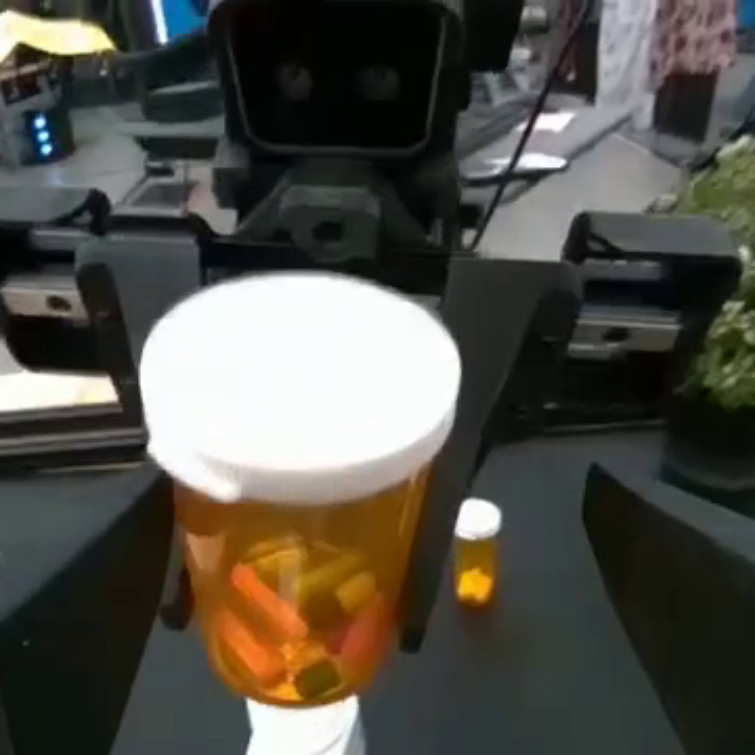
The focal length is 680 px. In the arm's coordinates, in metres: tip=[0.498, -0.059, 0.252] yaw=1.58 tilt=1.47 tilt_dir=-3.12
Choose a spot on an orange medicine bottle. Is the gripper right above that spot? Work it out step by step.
Orange medicine bottle: at (300, 368)
Going straight down, the gripper lands at: (377, 503)
Gap right in the picture ≈ -0.009 m
Gap up in the picture ≈ -0.007 m, after correcting for the viewing angle (in raw pixels, the point is above the landing spot)
Picture right, in the arm's axes = (cos(yaw), sin(yaw)) = (cos(1.58), sin(1.58)) = (-0.009, 1.000)
Picture up, in the arm's axes = (-sin(yaw), cos(yaw)) = (-1.000, -0.009)
Move = gap right · picture right + gap up · picture up = -0.009 · (-0.009, 1.000) + (-0.007) · (-1.000, -0.009) = (0.007, -0.009) m
New position = tip + move = (0.498, -0.059) + (0.007, -0.009) = (0.505, -0.068) m
Distance to move = √(0.007² + (-0.009)²) = 0.011 m
Lined up (within 0.02 m)? 0.011 < 0.02, so yes
